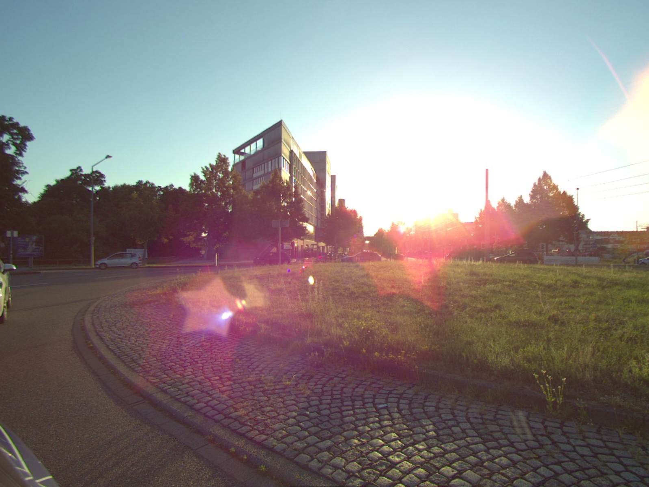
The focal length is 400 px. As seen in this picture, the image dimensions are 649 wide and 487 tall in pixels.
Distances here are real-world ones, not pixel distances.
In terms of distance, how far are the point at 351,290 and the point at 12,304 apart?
9581 mm

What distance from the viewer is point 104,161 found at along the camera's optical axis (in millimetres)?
38572

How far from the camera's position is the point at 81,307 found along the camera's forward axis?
34.9 feet

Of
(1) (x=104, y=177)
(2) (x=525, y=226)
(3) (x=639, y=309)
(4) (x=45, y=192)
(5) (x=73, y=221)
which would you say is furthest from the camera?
(1) (x=104, y=177)

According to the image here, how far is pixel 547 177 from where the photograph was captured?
68.0m

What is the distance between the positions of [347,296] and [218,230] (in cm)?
4015

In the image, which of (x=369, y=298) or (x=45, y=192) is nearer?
(x=369, y=298)

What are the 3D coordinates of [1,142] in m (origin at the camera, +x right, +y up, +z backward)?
(-33.49, 10.20, -42.53)

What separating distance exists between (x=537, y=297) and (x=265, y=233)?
4695 centimetres

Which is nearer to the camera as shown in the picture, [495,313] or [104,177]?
[495,313]

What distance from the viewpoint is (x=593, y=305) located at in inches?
312

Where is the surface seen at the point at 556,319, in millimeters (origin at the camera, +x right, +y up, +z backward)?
(3744, -1185, -6455)

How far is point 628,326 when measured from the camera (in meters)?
5.88

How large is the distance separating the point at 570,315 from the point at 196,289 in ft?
31.3

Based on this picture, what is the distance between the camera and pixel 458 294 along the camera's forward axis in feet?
32.6

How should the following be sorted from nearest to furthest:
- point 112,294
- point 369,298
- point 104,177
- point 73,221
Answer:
point 369,298 < point 112,294 < point 73,221 < point 104,177

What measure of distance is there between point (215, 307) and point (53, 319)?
3.43 m

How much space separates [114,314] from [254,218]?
136 feet

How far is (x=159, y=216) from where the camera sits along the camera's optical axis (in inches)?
1715

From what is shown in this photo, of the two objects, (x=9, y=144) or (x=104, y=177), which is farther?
(x=104, y=177)

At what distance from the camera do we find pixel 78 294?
46.6 feet

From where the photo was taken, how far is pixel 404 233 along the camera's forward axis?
7898cm

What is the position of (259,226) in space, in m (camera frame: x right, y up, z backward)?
(-8.53, 2.15, -53.63)
